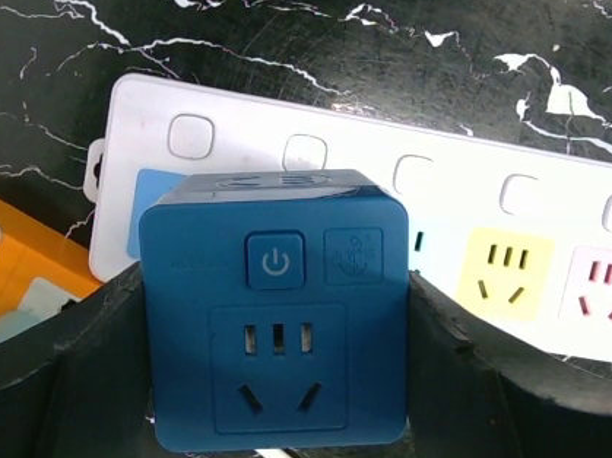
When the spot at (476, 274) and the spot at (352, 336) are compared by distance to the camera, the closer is the spot at (352, 336).
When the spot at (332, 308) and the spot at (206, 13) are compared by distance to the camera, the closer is the spot at (332, 308).
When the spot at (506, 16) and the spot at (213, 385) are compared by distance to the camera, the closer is the spot at (213, 385).
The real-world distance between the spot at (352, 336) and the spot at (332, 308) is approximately 0.8 cm.
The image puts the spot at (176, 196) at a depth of 13.2 cm.
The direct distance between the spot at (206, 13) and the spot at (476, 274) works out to 14.8 cm.
